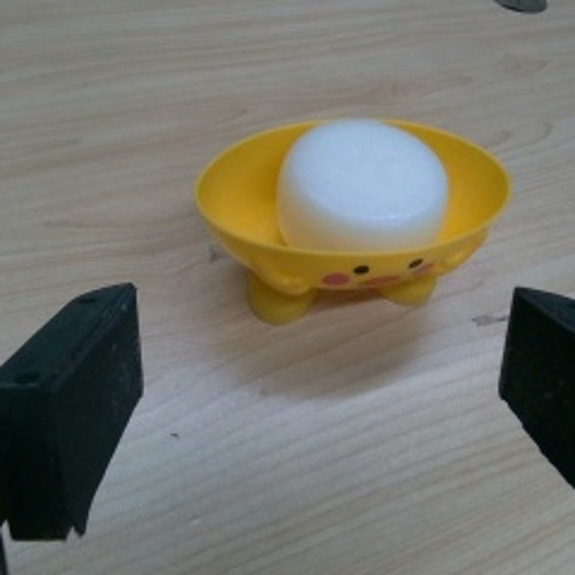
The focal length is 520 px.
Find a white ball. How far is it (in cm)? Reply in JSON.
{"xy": [365, 176], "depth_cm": 19.2}
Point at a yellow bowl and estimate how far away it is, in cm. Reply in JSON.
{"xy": [238, 185], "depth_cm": 21.3}
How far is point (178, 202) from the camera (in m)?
0.264
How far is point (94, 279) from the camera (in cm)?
23.2
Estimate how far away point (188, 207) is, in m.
0.263
